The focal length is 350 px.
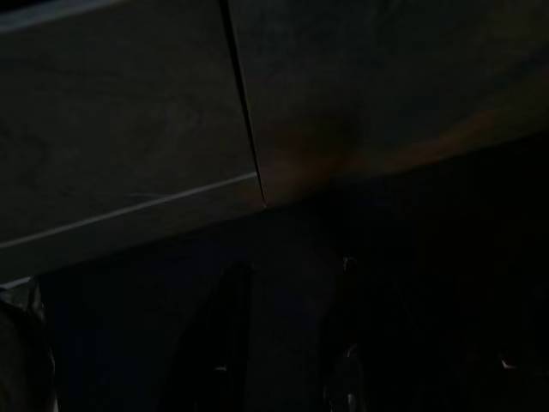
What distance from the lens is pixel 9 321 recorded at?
1.877ft

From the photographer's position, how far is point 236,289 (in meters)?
0.085
